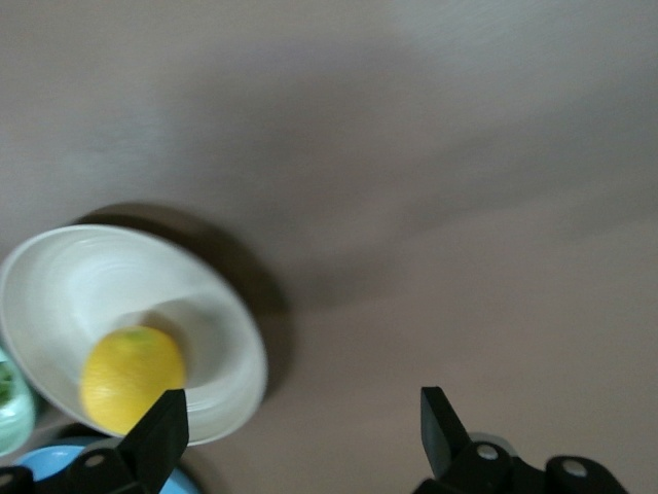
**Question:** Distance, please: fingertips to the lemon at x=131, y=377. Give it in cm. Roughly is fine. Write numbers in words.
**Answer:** Fourteen centimetres

